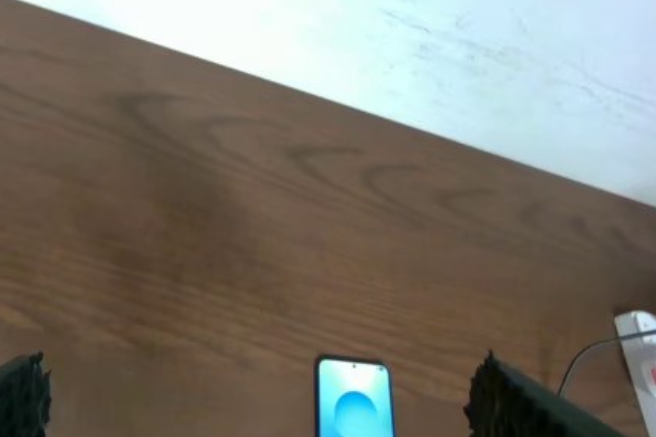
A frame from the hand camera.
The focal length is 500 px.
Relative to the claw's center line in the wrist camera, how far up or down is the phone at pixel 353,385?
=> Down by 274 mm
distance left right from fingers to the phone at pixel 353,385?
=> Right by 83 mm
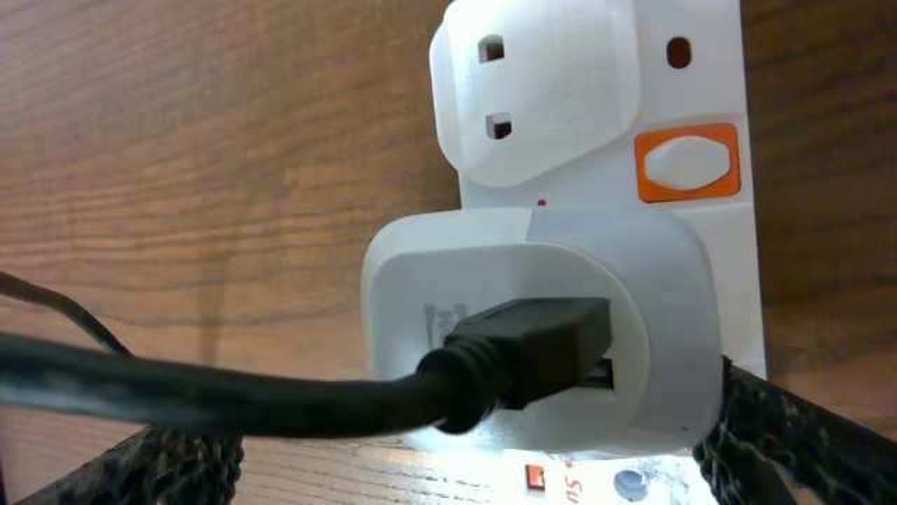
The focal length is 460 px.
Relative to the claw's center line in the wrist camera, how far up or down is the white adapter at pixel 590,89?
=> Up by 62 mm
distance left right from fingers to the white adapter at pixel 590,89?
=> Right by 31 mm
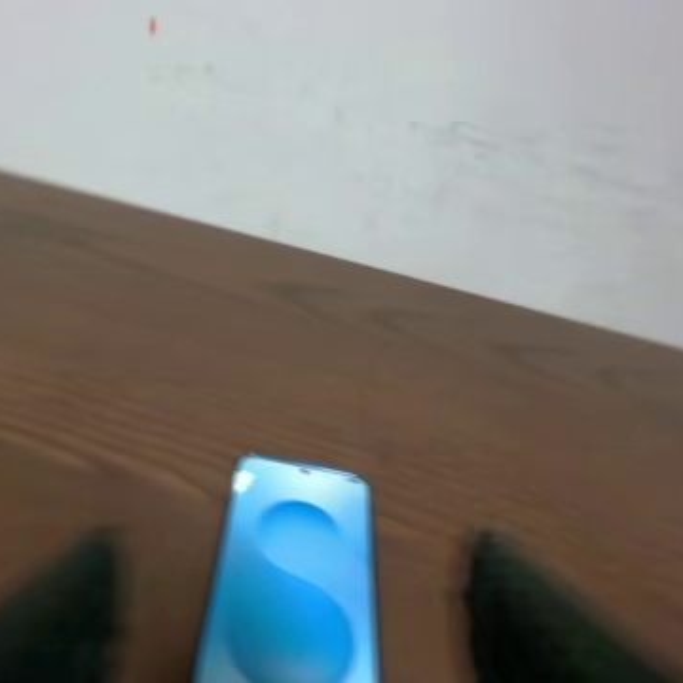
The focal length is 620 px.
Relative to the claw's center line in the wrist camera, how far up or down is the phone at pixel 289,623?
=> Down by 151 mm
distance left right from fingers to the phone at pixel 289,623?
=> Left by 3 mm
